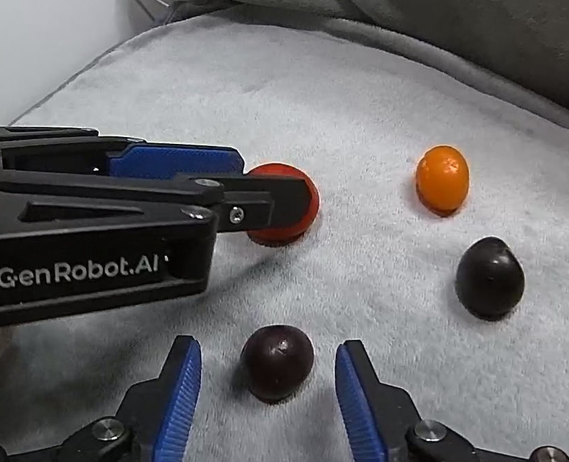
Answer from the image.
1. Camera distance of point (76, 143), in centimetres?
Around 13.9 cm.
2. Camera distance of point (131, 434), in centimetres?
Around 7.1 cm.
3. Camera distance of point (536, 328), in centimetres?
Around 13.2 cm.
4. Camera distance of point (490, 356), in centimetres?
Around 12.9 cm.
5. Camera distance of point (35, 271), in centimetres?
Around 6.6 cm.
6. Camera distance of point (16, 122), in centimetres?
Around 30.1 cm.
